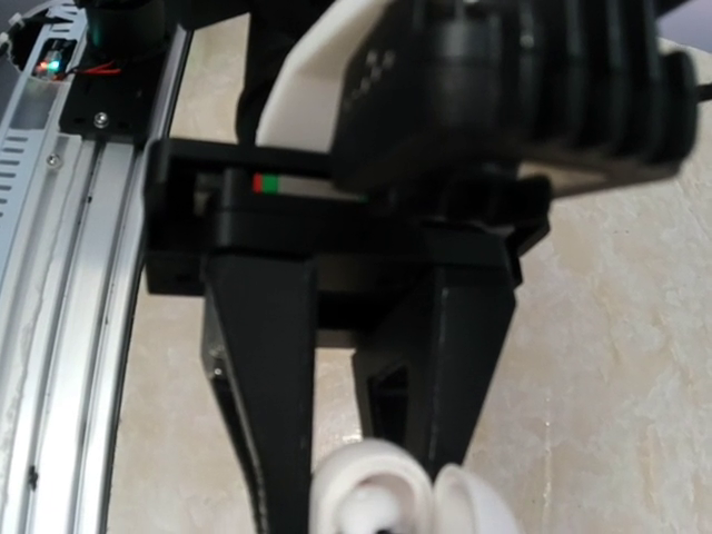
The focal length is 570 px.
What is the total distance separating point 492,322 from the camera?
4.88 inches

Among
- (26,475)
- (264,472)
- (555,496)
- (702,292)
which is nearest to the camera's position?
(264,472)

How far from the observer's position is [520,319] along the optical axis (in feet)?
1.365

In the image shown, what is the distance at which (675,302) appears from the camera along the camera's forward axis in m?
0.456

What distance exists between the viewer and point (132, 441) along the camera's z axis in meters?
0.326

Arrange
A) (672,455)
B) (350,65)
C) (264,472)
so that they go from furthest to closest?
1. (672,455)
2. (264,472)
3. (350,65)

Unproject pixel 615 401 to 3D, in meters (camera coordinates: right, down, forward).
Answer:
(0.203, 0.102, 0.405)

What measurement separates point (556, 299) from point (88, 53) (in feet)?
1.393

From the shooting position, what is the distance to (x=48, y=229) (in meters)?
0.366

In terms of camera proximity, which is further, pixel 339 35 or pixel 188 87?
pixel 188 87

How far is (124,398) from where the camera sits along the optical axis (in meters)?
0.335

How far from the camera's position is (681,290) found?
1.519 feet

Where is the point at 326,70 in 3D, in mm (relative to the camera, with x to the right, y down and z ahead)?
(-4, -36, 100)

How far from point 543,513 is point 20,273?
0.390 meters

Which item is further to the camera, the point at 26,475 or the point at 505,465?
the point at 505,465

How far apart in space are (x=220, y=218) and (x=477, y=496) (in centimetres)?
7.2

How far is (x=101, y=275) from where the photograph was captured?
1.188 ft

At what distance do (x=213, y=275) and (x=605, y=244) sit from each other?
0.432m

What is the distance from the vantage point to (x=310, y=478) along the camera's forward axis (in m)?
0.110

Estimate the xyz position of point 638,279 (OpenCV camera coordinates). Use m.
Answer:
(0.247, 0.011, 0.456)

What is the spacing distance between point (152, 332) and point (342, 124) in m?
0.305

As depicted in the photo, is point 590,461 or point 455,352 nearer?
point 455,352

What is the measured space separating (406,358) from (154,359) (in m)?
0.260
